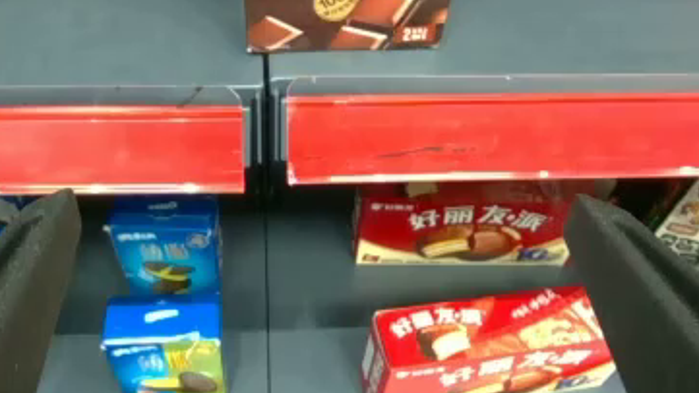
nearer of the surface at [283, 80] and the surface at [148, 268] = the surface at [283, 80]
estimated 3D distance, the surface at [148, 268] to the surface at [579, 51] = 44.0 centimetres
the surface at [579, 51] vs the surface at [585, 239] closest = the surface at [585, 239]
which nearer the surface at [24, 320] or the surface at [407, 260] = the surface at [24, 320]
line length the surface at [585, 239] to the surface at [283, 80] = 19.8 centimetres
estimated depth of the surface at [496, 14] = 33.4 centimetres
